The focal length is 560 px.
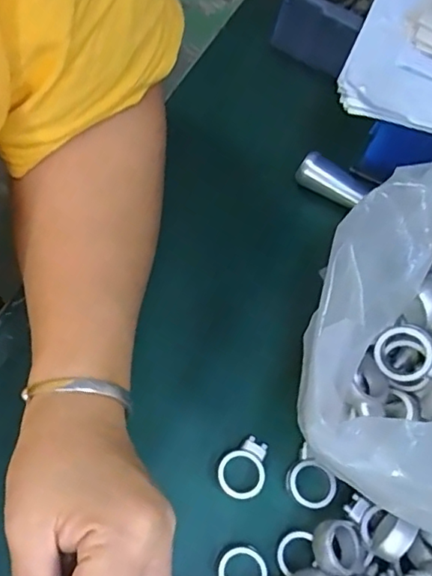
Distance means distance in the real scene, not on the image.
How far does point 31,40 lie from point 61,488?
0.170 m

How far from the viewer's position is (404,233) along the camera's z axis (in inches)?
10.15

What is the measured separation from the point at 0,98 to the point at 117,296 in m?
0.104

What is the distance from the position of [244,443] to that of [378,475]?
0.103 meters

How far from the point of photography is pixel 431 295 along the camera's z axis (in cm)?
26.8

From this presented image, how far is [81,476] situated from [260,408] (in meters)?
0.136

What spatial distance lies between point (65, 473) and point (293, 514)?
14.2 centimetres

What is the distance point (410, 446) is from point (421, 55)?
7.91 inches

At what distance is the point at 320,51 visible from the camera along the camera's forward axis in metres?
0.402

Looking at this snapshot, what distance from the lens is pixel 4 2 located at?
0.186 metres

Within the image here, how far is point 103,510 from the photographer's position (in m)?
0.201

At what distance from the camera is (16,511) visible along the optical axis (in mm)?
216

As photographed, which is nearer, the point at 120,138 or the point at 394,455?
the point at 394,455

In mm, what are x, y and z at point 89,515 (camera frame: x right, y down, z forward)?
(-48, 86, 201)

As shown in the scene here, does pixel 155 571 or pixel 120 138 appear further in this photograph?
pixel 120 138

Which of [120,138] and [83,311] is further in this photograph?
[120,138]

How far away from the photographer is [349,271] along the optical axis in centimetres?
24.8

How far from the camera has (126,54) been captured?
0.264 meters

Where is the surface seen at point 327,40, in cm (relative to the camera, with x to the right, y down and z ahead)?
(7.2, -16.4, 39.1)

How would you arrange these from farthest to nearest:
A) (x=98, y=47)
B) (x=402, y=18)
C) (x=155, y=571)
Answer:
(x=402, y=18), (x=98, y=47), (x=155, y=571)

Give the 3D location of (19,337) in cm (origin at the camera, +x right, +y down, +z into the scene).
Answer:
(-11.6, 3.0, 31.5)

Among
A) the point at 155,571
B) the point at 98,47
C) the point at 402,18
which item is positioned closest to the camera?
the point at 155,571

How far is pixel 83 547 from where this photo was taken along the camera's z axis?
0.197 meters
